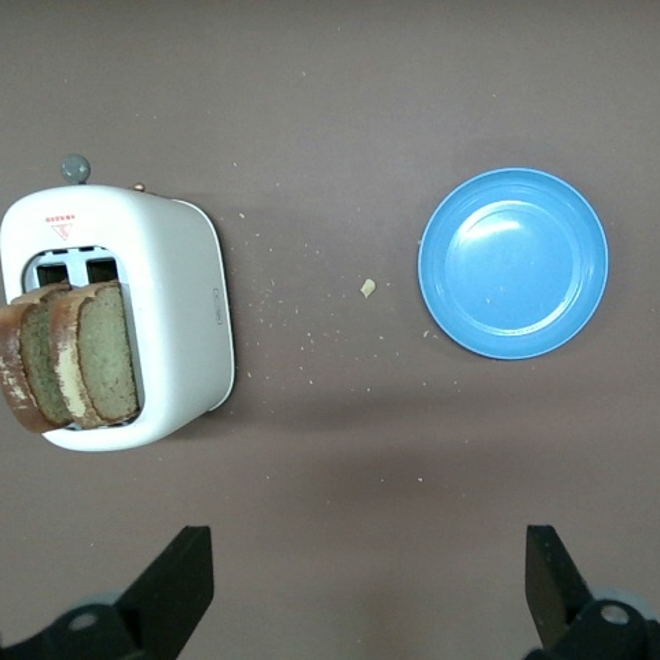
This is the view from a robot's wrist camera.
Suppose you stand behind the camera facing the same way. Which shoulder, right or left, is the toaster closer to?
Left.
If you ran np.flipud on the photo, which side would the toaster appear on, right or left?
Left.
